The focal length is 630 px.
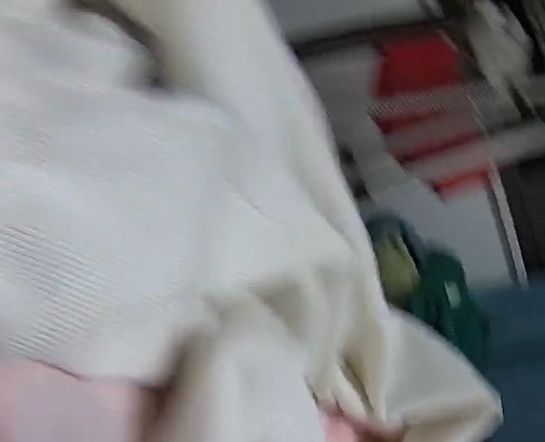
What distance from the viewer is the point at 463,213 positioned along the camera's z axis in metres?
1.926

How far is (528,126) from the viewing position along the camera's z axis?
1261 millimetres

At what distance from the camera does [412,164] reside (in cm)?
133.3

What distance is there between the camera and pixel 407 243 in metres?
1.774

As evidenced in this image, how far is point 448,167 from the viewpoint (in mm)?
1304

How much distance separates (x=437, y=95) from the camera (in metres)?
1.305

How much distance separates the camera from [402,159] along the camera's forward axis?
1.497 m

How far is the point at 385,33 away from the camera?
1.087m

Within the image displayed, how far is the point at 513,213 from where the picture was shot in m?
1.922
